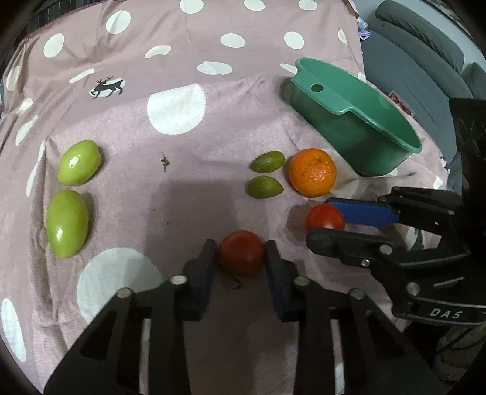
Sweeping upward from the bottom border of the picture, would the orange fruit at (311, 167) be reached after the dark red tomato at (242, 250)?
Yes

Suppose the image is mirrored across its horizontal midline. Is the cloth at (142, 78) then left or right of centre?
Left

